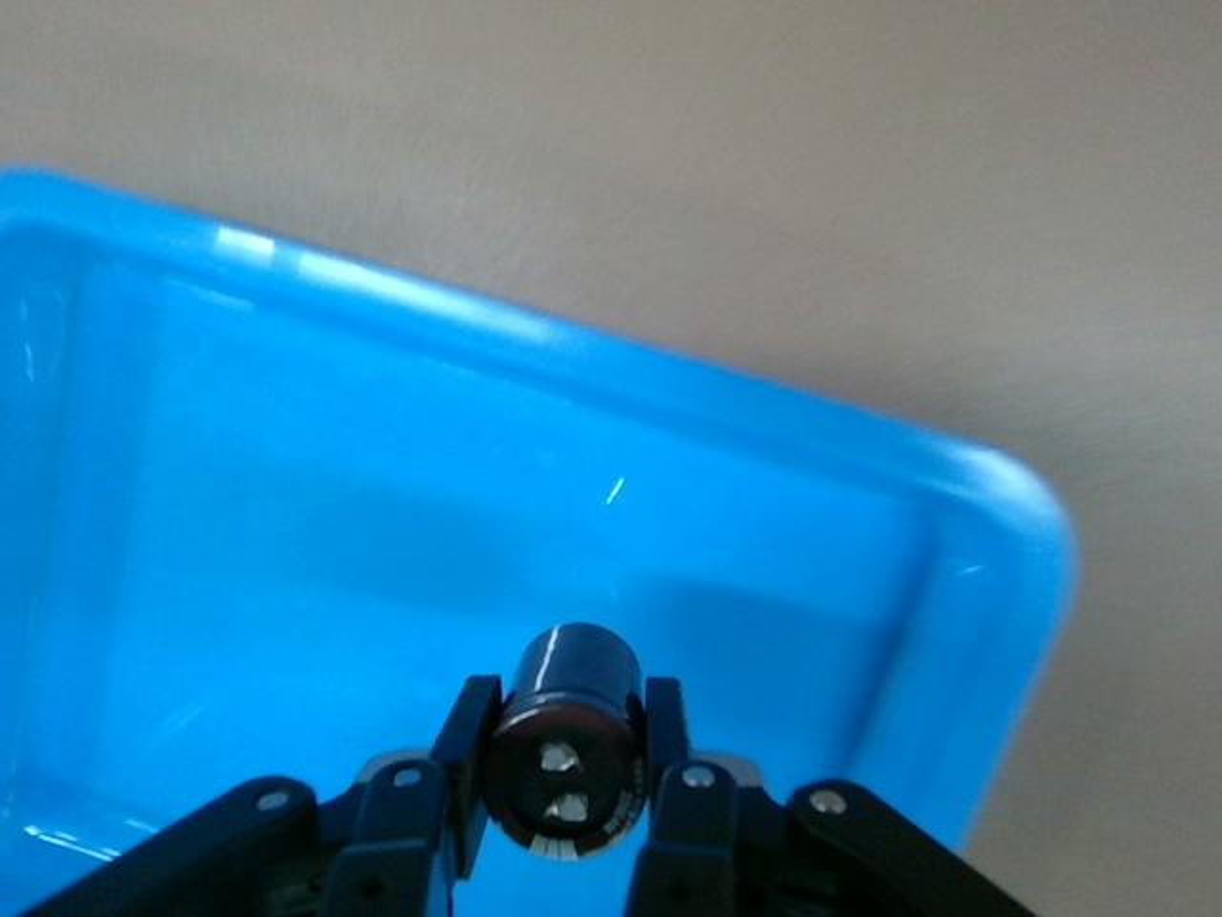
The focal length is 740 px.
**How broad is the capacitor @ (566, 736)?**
Approx. 2.8 cm.

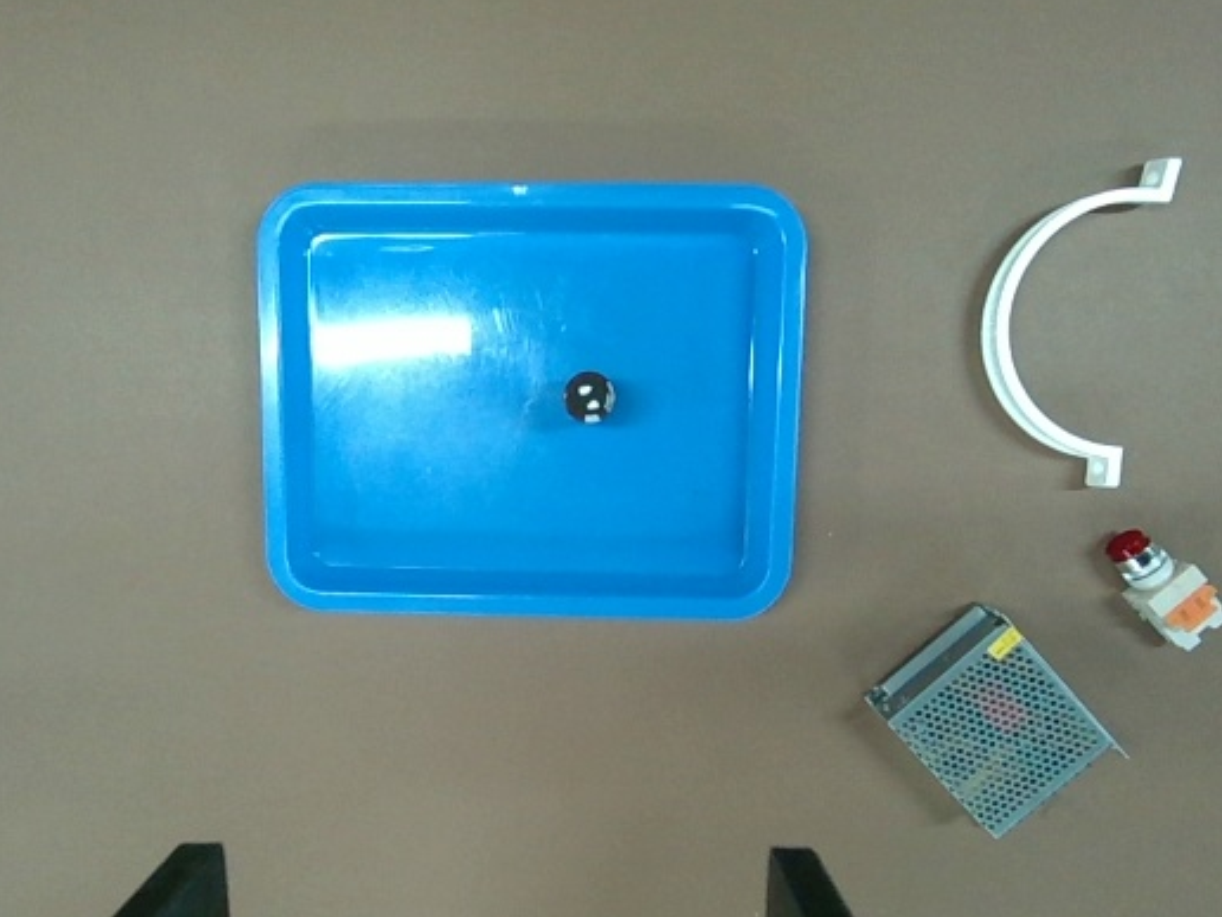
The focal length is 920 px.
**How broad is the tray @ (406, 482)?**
Approx. 33.5 cm.

